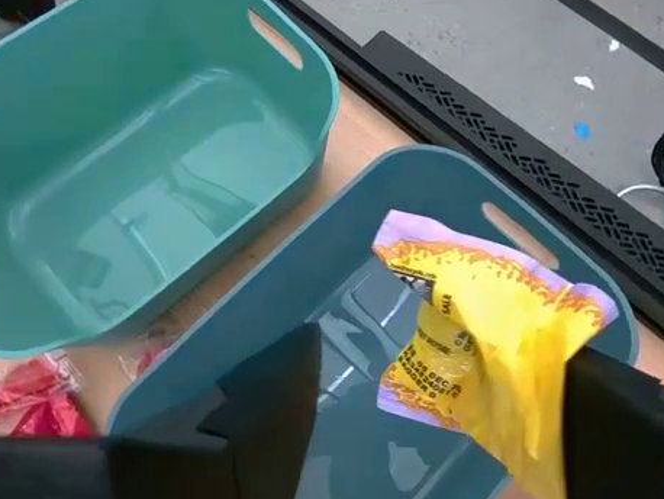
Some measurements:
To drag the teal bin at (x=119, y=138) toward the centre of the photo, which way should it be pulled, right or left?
Right.
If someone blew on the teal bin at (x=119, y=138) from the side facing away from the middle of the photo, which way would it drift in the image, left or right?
Right.
